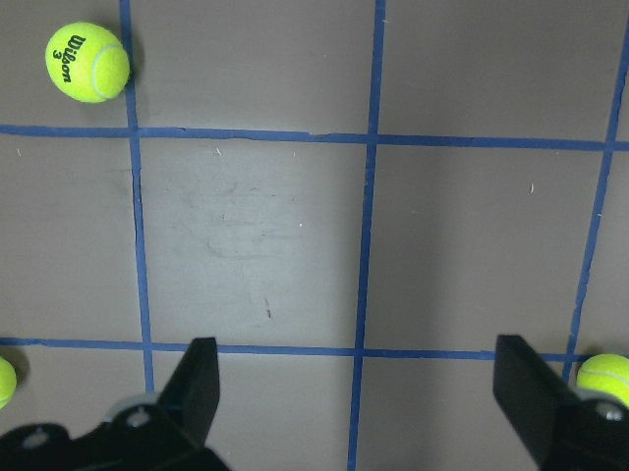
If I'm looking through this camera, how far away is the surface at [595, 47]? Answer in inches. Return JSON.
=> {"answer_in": 17.4}
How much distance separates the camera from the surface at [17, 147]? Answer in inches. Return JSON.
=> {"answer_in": 18.3}
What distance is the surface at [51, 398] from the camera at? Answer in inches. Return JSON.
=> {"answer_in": 21.2}
